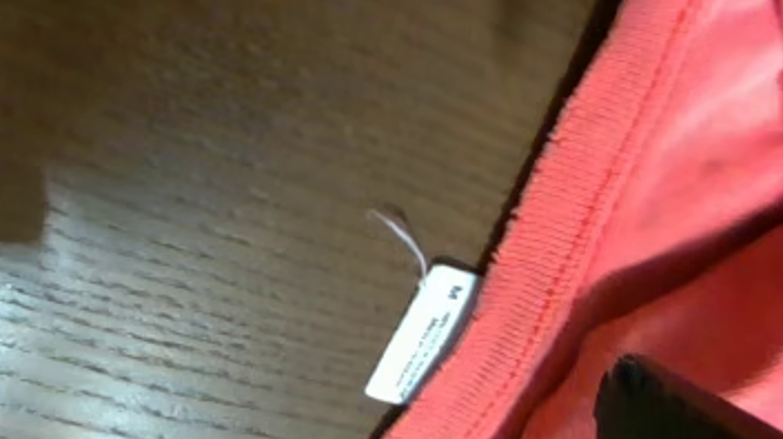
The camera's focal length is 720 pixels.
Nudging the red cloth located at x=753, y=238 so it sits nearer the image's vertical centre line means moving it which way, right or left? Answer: left
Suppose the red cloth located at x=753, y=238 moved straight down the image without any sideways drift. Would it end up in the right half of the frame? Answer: yes
